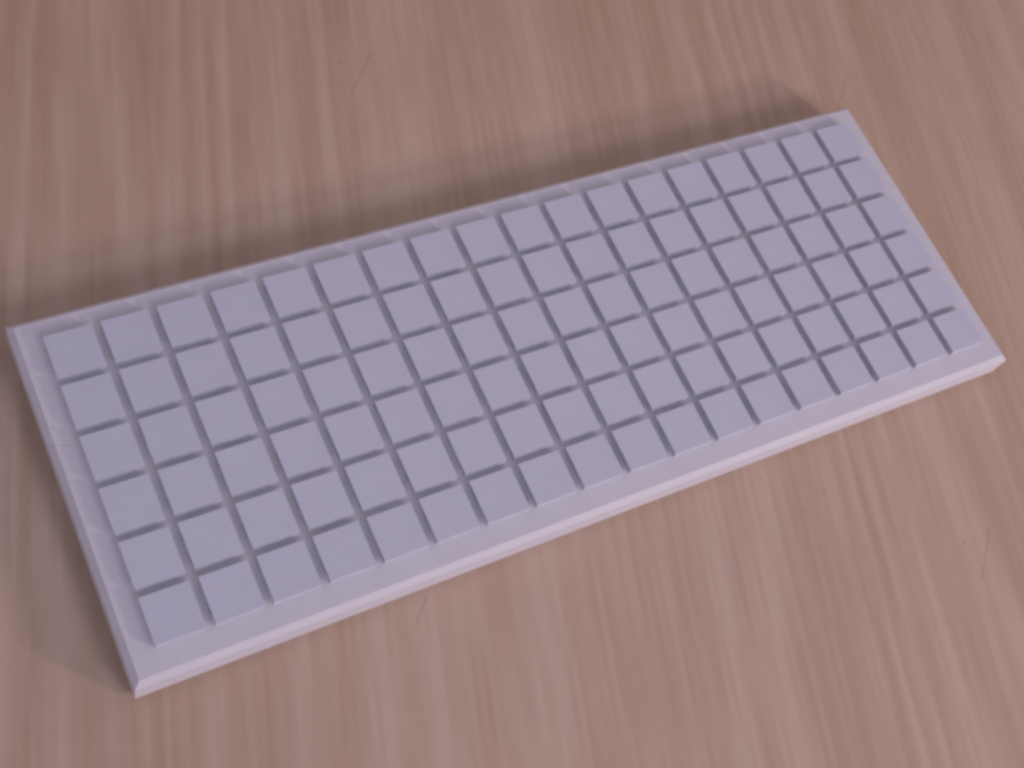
Prompt: Of the keyboard at pixel (478, 383) and the spot at (201, 753), which lies nearer to the camera?
Response: spot at (201, 753)

Prompt: How far from the camera would you say the spot at (798, 591) is in centimeters?
Response: 48

Prompt: Measure the spot at (997, 563) to the keyboard at pixel (478, 383), straight line. Use centimeters.
Response: 21

Prompt: How much distance separates the camera from the spot at (997, 563) in centimeters?
Response: 51

Prompt: How far into the scene is the spot at (737, 255), counting from the camera in centimeters?
Response: 52

Prompt: What's the distance to the spot at (261, 304) from the camera position in centimeters?
Response: 46

Prompt: what's the real distance the spot at (201, 753) to the spot at (585, 195)
Use centimeters.
Response: 25

